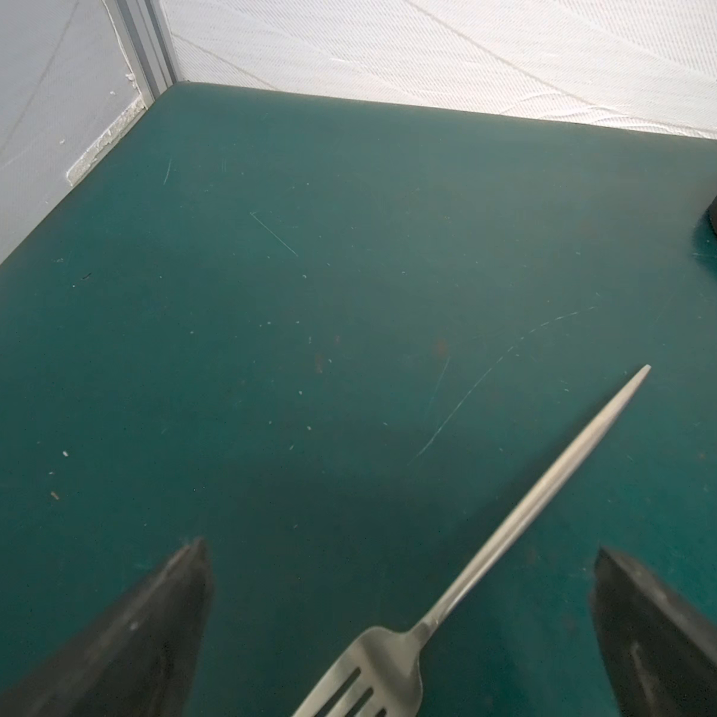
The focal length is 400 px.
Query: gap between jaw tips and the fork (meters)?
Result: Around 0.061 metres.
